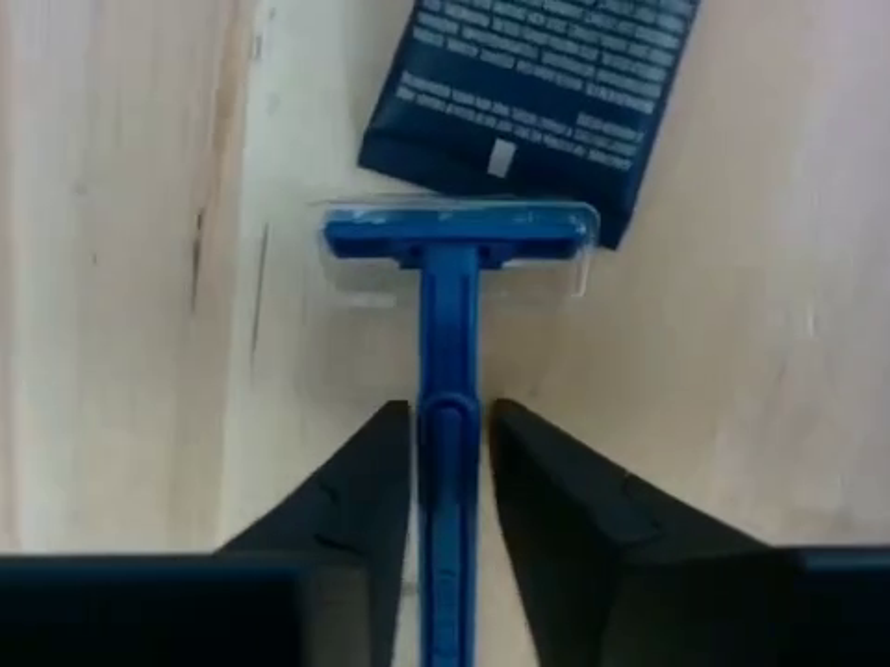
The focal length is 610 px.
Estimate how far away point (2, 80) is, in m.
0.11
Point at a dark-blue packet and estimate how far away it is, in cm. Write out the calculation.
Position in the image: (521, 104)
Opposite edges: (400, 41), (658, 125)
Span in the image = sqrt((658 - 400)^2 + (125 - 41)^2) = 271 px
Real span: about 4.0 cm
Distance from the camera = focal length * real span / span in the image = 610 * 4.0 / 271 = 9.0 cm
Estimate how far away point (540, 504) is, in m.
0.08
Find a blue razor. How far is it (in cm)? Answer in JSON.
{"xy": [451, 241], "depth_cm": 8.9}
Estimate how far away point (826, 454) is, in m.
0.11
